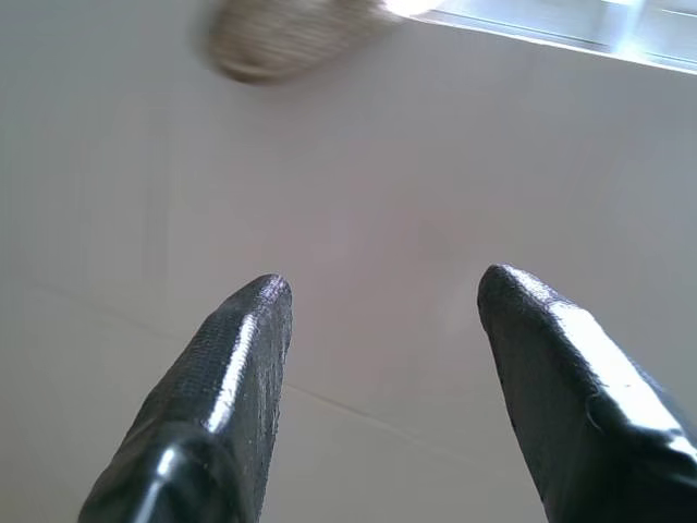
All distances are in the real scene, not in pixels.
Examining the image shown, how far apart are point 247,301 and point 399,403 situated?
0.773 feet

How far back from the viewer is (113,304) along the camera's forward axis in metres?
0.348

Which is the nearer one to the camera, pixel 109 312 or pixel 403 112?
pixel 403 112

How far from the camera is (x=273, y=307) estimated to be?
0.275 ft

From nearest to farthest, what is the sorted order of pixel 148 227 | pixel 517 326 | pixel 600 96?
pixel 517 326 → pixel 600 96 → pixel 148 227

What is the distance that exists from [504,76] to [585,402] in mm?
202

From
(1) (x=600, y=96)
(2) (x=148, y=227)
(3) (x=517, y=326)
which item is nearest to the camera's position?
(3) (x=517, y=326)

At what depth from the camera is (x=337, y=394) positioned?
0.312 meters

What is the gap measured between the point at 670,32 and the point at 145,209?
0.315 meters

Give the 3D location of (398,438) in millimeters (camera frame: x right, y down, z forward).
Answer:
(34, 126, 306)

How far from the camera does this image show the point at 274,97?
248mm

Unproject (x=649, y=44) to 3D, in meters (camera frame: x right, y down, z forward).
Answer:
(0.139, -0.098, 0.205)

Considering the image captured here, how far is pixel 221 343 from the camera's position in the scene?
6.8cm

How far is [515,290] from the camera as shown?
0.084 meters

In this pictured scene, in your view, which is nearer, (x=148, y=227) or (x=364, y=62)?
(x=364, y=62)

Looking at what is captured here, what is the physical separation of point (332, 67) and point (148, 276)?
0.203m

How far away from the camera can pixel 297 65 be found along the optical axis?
9.48 inches

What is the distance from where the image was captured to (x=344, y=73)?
238 millimetres

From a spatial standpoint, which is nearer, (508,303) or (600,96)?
(508,303)

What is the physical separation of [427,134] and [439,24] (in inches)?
2.12

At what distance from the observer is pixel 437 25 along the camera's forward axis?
0.730 ft

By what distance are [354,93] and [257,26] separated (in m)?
0.061

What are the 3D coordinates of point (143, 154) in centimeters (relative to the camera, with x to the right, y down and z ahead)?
(-13.7, -6.8, 29.2)
